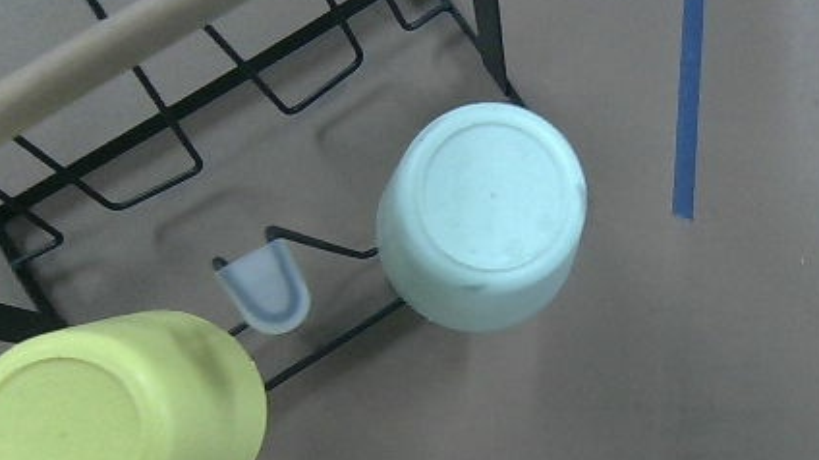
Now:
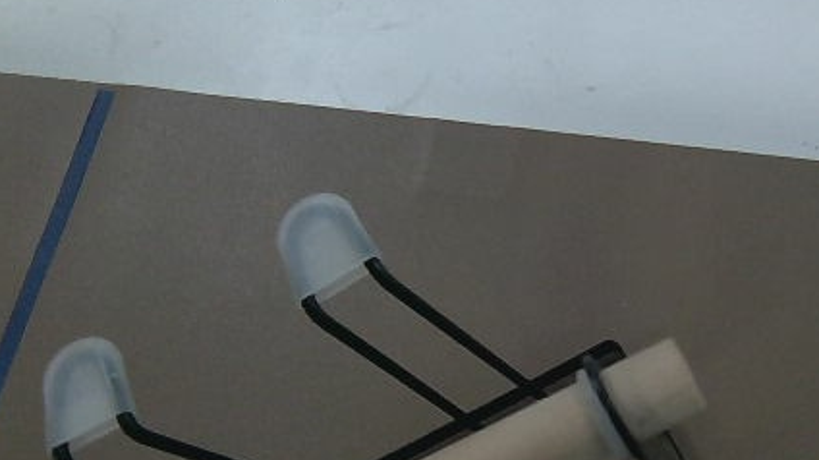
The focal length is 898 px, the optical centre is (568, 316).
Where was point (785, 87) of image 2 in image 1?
out of view
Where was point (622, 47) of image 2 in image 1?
out of view
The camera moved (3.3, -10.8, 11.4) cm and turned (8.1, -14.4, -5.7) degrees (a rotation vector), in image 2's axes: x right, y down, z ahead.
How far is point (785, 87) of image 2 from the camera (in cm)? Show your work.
Match in image 1: out of view, so can't triangulate
Estimated depth ≈ 38.4 cm
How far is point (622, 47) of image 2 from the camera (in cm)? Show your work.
Match in image 1: out of view, so can't triangulate
Estimated depth ≈ 41.0 cm
